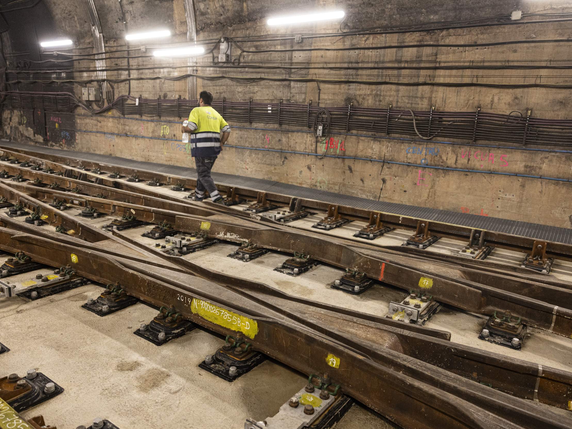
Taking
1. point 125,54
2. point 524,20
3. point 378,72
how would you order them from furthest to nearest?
1. point 125,54
2. point 378,72
3. point 524,20

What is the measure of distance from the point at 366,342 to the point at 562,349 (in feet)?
6.70

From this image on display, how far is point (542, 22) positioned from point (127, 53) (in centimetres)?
1254

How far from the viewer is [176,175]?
10.8m

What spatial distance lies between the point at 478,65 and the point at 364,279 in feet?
19.3

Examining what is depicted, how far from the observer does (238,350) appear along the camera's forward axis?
2844mm

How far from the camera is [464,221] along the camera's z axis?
8.04m

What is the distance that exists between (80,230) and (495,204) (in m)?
7.48

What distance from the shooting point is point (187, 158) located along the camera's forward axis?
13080 mm

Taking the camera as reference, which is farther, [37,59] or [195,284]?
[37,59]

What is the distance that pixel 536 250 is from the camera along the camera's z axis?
220 inches

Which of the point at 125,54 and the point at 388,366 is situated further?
the point at 125,54

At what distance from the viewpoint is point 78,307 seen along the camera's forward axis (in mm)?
3541

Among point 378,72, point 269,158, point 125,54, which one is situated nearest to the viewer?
point 378,72

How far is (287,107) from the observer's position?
10704 mm

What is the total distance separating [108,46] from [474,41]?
12.7 m

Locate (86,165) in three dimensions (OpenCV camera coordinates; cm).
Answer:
(-565, -139, 1167)

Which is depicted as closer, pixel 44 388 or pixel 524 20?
pixel 44 388

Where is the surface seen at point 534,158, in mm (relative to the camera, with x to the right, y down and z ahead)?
(4645, -1044, 7830)

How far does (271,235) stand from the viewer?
5478 millimetres

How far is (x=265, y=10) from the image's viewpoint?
1076 cm

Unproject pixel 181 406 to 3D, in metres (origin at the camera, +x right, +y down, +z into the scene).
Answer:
(-0.60, 1.11, 2.40)

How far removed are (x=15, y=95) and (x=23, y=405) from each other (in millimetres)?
21542
